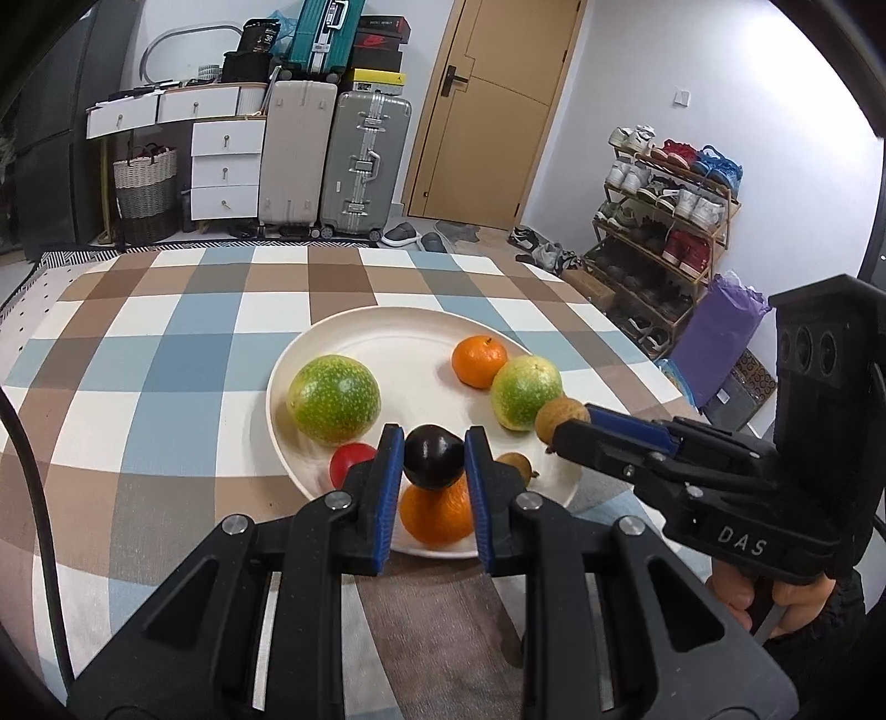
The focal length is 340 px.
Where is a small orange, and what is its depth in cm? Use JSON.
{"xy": [479, 363], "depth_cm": 27.3}
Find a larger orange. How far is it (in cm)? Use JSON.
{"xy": [436, 515], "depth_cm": 15.2}
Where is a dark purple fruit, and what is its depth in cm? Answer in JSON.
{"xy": [433, 456], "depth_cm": 12.0}
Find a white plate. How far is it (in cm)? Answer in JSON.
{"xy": [410, 338], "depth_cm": 31.3}
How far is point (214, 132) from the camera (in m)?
1.136
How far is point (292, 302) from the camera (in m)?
0.331
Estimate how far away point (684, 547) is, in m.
0.186
